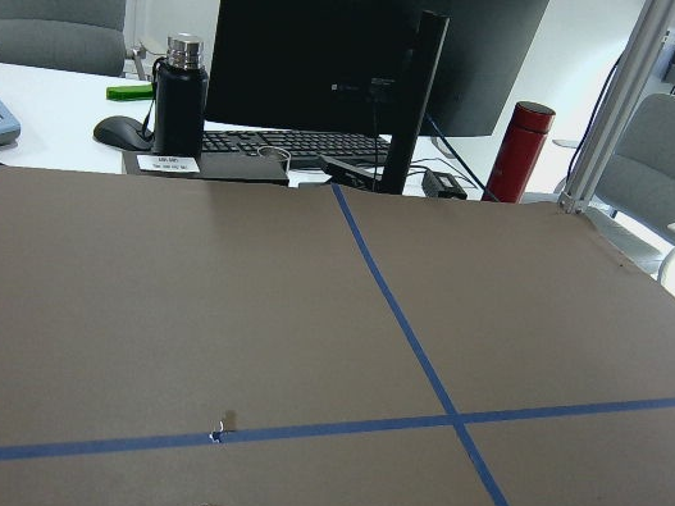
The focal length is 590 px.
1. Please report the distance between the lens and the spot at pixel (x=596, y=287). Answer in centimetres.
Somewhere near 71.3 cm.
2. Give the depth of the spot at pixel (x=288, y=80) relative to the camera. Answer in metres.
I'd estimate 0.821 m.
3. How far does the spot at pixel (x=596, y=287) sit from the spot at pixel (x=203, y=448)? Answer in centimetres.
roughly 51.9 cm
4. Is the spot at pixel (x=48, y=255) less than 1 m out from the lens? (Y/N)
Y
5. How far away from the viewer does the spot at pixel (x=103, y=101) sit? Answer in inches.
Roughly 45.0 in.
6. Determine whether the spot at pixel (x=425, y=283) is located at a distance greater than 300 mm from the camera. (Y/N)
Y
